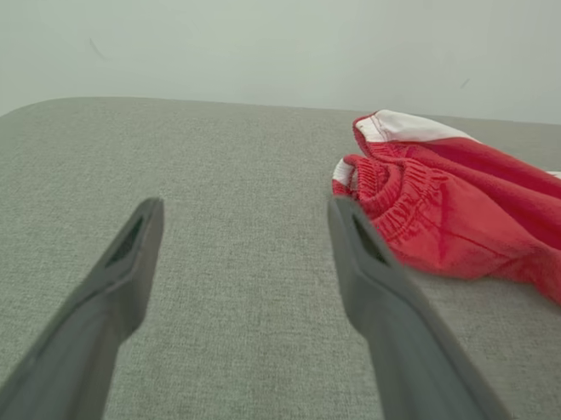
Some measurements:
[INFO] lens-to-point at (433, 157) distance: 0.28 m
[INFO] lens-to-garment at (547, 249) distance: 0.22 m
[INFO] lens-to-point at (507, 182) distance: 0.26 m
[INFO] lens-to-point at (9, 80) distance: 0.58 m
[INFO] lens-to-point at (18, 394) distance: 0.06 m
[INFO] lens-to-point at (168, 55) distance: 0.57 m
